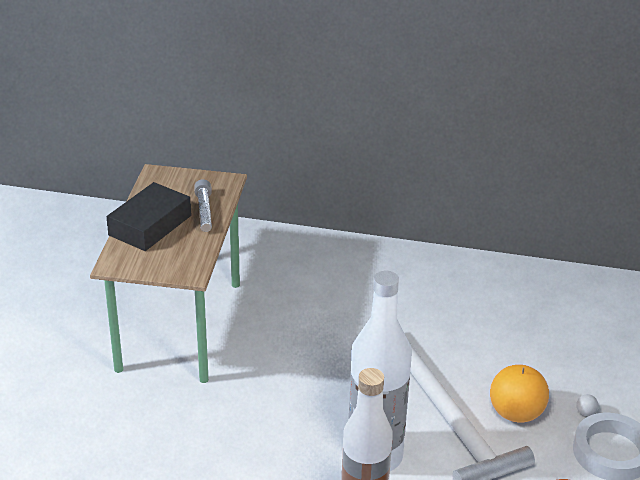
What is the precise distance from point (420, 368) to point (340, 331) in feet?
0.516

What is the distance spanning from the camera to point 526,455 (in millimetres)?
1600

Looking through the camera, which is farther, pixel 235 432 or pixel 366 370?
pixel 235 432

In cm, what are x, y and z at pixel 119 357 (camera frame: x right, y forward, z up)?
(-28.8, 173.3, -16.9)

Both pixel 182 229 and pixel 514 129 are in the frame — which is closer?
pixel 182 229

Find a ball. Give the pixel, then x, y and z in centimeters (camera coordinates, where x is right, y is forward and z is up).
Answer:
[587, 405], at (37.2, 167.7, -23.0)

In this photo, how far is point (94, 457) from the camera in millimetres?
1615

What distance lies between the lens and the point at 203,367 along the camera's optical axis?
171.7cm

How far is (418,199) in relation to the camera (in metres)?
1.970

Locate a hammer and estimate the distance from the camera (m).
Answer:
(468, 432), 1.632 m

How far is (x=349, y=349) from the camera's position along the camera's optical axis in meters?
1.799

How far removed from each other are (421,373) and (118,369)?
437mm

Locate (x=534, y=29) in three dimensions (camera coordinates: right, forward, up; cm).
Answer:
(31.2, 175.5, 30.6)

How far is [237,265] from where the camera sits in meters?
1.886

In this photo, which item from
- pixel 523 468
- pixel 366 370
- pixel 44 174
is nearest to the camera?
pixel 366 370

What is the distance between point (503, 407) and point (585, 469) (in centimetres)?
13.5

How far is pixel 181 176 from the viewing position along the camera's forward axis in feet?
5.944

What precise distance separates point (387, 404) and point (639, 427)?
0.373 metres

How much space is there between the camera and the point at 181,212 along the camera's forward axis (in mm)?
1704
